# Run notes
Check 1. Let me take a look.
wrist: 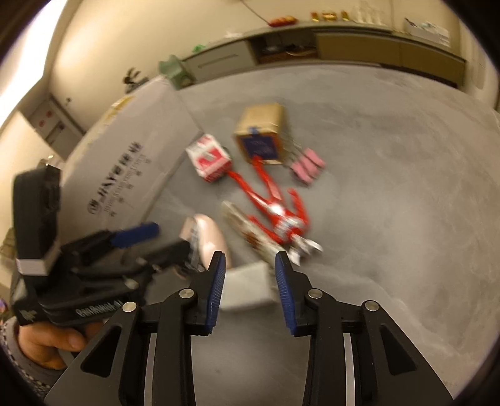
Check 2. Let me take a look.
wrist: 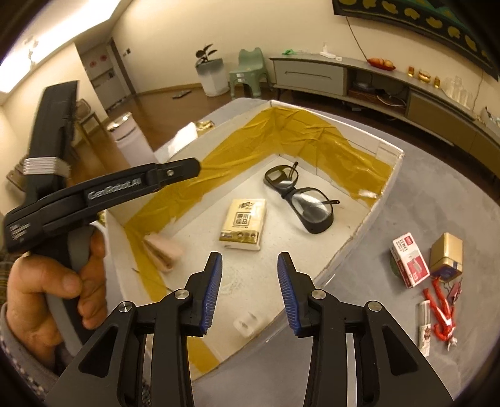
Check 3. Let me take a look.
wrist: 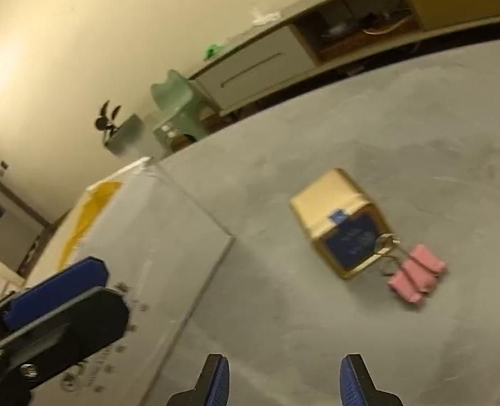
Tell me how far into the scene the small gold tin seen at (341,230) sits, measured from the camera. ~20.3 cm
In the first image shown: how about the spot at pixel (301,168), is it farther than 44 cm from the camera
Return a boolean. False
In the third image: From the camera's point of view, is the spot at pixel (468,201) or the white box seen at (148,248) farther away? The white box seen at (148,248)
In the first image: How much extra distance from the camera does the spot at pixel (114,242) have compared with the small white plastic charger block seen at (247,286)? ~3.6 cm
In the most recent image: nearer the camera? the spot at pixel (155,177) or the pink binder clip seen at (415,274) The pink binder clip seen at (415,274)
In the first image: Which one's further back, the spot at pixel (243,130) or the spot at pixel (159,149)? The spot at pixel (159,149)
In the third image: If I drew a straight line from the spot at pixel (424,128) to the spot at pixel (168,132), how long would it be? ~190.1 cm
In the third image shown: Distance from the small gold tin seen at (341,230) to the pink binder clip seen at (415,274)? ~5.2 cm
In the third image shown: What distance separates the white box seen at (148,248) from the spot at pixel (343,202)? ~17.1 cm
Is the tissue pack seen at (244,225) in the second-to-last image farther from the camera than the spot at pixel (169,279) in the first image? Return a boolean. True
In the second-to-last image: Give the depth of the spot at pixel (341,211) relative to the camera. ~26.7 cm
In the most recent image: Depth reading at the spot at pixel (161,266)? ~29.8 cm
